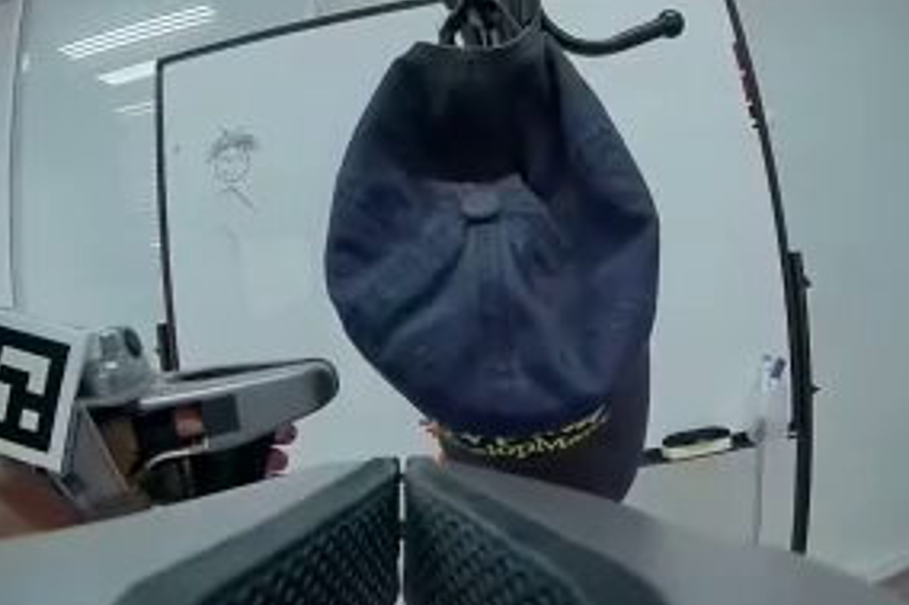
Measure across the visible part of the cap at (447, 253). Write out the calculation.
Physical size ≈ 13.8 cm
Edges: (327, 243), (659, 271)
Apparent size = sqrt((659 - 327)^2 + (271 - 243)^2) = 333 px
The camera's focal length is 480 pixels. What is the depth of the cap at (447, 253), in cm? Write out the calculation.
Depth = focal length * physical size / apparent size = 480 * 13.8 / 333 = 19.9 cm
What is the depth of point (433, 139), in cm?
21.8
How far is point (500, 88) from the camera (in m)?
0.21
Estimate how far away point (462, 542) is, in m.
0.08
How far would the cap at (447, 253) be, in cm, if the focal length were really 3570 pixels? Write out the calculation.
Depth = focal length * physical size / apparent size = 3570 * 13.8 / 333 = 147.9 cm
